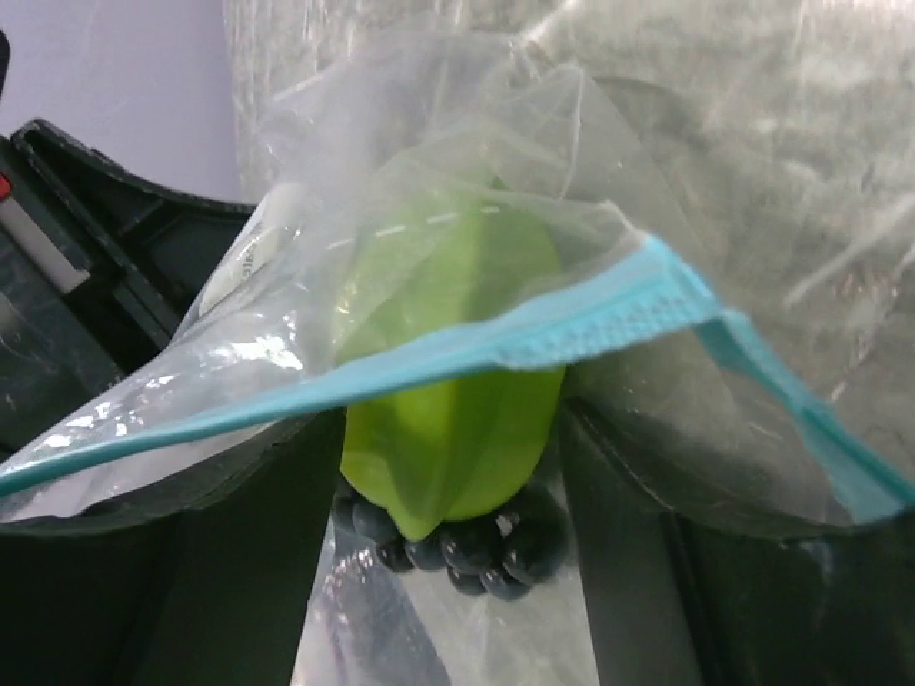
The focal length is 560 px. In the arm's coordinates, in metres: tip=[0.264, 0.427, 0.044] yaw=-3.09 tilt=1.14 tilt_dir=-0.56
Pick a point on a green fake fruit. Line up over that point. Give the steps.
Green fake fruit: pixel (436, 453)
Spot straight below the gripper: (448, 409)
Gap right in the image ≈ 0.018 m (measured parallel to the ground, though from here the point appears left of the landing spot)
Gap up in the image ≈ -0.001 m
Image right, in the arm's axes = (cos(yaw), sin(yaw)) = (cos(-3.09), sin(-3.09)) = (-0.999, -0.052)
Image up, in the arm's axes = (-sin(yaw), cos(yaw)) = (0.052, -0.999)
Move = gap right × image right + gap up × image up = 0.018 × (-0.999, -0.052) + (-0.001) × (0.052, -0.999) = (-0.018, 0.000) m
Target = tip + move = (0.264, 0.427) + (-0.018, 0.000) = (0.246, 0.427) m
Length of the move = √((-0.018)² + 0.000²) = 0.018 m
Already lined up (within 0.02 m)? 0.018 < 0.02, so yes
